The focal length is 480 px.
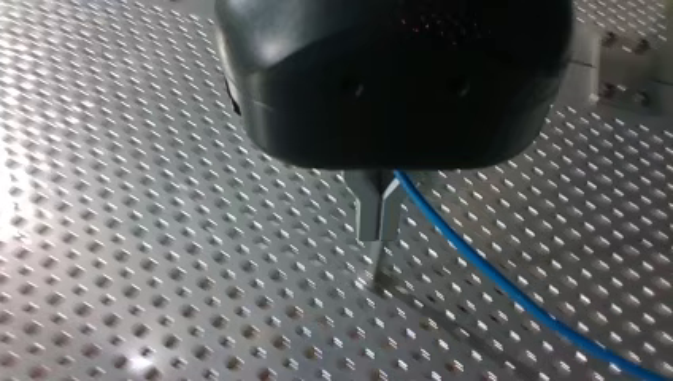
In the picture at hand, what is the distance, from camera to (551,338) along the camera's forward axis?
294 millimetres

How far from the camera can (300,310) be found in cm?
29.8

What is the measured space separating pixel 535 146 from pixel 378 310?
193 mm

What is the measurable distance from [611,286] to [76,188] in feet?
1.220

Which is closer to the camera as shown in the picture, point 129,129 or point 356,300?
point 356,300

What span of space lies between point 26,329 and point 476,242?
0.287 m

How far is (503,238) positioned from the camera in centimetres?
33.4

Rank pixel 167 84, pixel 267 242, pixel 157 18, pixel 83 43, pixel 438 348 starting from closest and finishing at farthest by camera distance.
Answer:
pixel 438 348 → pixel 267 242 → pixel 167 84 → pixel 83 43 → pixel 157 18

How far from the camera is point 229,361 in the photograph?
279mm

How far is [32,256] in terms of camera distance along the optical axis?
0.312 metres

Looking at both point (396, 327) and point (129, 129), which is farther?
point (129, 129)

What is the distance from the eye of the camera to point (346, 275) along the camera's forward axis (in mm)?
313

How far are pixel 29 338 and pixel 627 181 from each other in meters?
0.420

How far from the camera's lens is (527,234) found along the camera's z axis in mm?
340

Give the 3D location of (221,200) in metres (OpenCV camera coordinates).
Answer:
(-0.086, -0.003, 0.345)

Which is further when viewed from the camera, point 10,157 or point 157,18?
point 157,18

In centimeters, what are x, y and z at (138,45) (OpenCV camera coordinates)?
(-18.5, -14.6, 44.2)

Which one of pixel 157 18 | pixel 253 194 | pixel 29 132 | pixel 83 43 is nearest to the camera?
pixel 253 194

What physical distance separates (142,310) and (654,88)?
0.456m

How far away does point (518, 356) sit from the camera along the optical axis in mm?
287

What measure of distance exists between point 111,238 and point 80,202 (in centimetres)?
4.2

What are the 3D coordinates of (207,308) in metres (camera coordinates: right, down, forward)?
(-0.083, 0.063, 0.296)

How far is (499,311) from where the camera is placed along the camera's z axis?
0.997 ft
